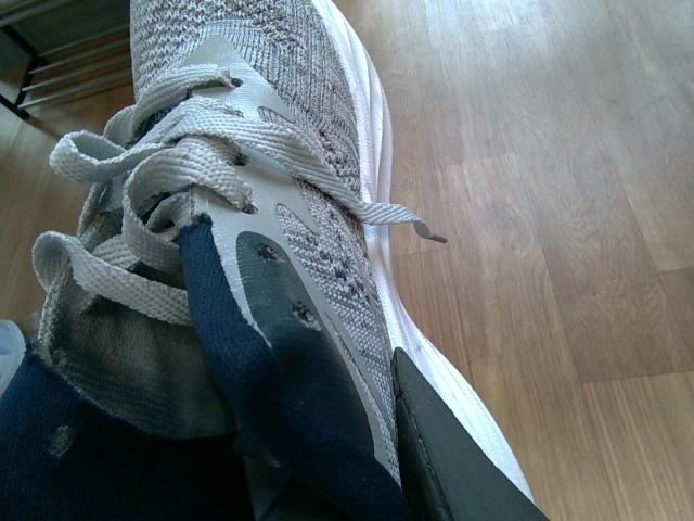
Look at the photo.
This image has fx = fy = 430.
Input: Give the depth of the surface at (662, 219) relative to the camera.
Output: 52.2 cm
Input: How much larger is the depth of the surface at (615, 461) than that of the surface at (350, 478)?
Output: 37.7 cm
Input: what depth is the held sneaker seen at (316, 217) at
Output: 8.9 cm
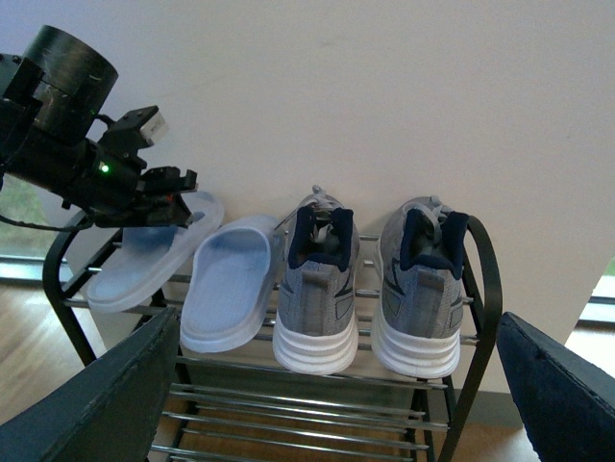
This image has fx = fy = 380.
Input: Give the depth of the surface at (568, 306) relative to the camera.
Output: 60.9 cm
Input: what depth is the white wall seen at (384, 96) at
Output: 48.6 cm
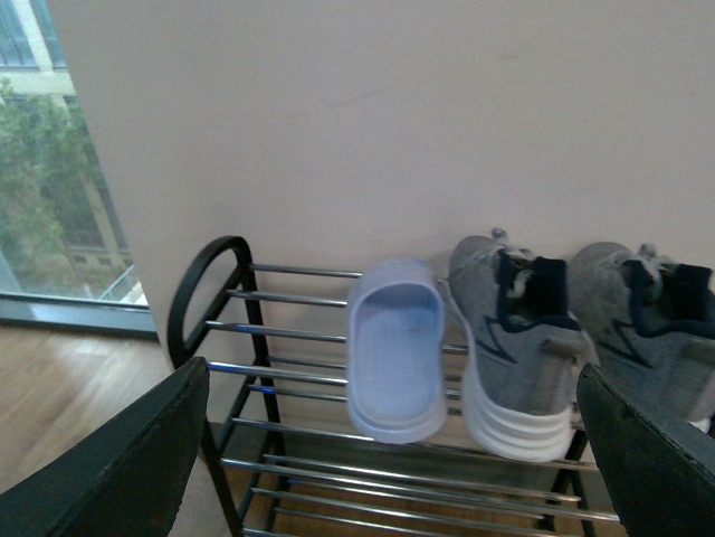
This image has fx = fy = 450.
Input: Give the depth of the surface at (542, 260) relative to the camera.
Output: 37.4 cm
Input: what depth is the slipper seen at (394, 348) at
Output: 42.6 cm
